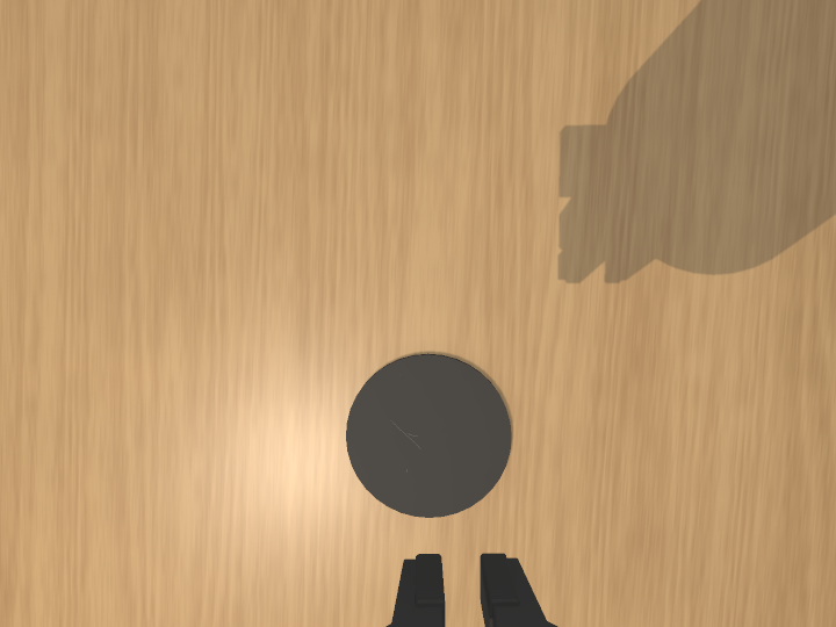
In gripper terms, how much left/right and up/down until the tool tip points at the spot at column 628, row 370? Use millimeters.

Right: 101 mm / up: 19 mm.

gripper axis vs the coaster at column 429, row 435: inside 30 mm? Answer yes or no.

Yes.

Is the spot at column 119, row 57 less than 200 mm from the gripper's fingertips? Answer yes or no.

No.

So is the spot at column 193, row 499 left of the fingers, or right of them?

Left.

